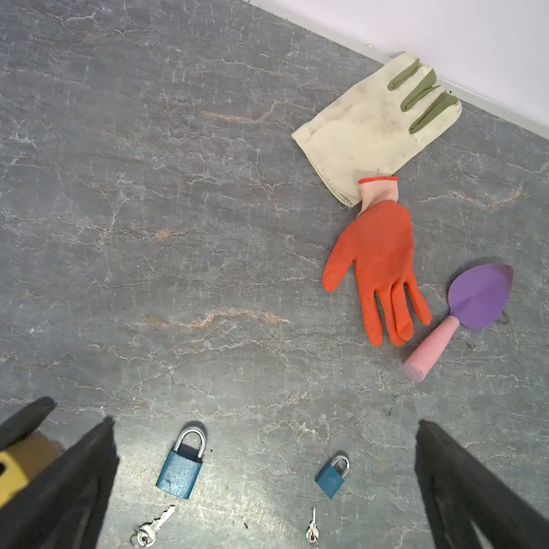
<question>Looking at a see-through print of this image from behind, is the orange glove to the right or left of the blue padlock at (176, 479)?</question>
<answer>Left</answer>
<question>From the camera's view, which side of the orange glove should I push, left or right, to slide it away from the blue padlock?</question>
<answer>Left</answer>
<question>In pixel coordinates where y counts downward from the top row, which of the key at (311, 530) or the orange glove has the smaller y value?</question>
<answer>The orange glove</answer>
